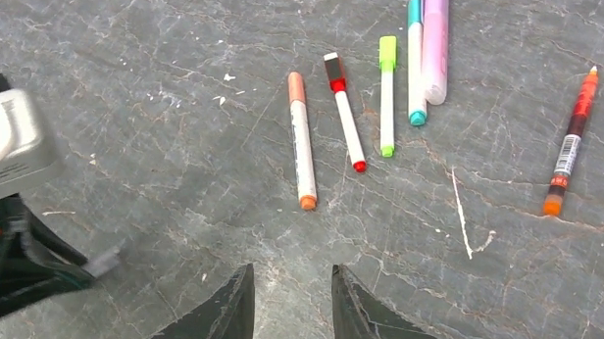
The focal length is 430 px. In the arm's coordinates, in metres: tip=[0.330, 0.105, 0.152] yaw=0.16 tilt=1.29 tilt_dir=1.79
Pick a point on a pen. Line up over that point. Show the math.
Pen: at (552, 204)
Where the gripper would land: (336, 333)
Offset right in the picture ≈ 0.144 m
Offset up in the picture ≈ 0.076 m
Picture right, in the arm's axes = (cos(yaw), sin(yaw)) = (cos(0.16), sin(0.16)) = (0.987, 0.159)
Picture up, in the arm's axes = (-sin(yaw), cos(yaw)) = (-0.159, 0.987)
Move = offset right * picture right + offset up * picture up = 0.144 * (0.987, 0.159) + 0.076 * (-0.159, 0.987) = (0.130, 0.098) m
Goal = tip + move = (0.330, 0.105) + (0.130, 0.098) = (0.460, 0.203) m
Length of the move = sqrt(0.130^2 + 0.098^2) = 0.163 m
Lined up already (within 0.02 m)? 0.163 >= 0.02, so no
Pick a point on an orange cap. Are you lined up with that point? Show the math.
Orange cap: at (295, 79)
Where the gripper would land: (336, 333)
Offset right in the picture ≈ -0.025 m
Offset up in the picture ≈ 0.205 m
Picture right, in the arm's axes = (cos(yaw), sin(yaw)) = (cos(0.16), sin(0.16)) = (0.987, 0.159)
Picture up, in the arm's axes = (-sin(yaw), cos(yaw)) = (-0.159, 0.987)
Move = offset right * picture right + offset up * picture up = -0.025 * (0.987, 0.159) + 0.205 * (-0.159, 0.987) = (-0.057, 0.198) m
Goal = tip + move = (0.330, 0.105) + (-0.057, 0.198) = (0.273, 0.303) m
Length of the move = sqrt((-0.057)^2 + 0.198^2) = 0.206 m
Lined up (within 0.02 m)? 0.206 >= 0.02, so no
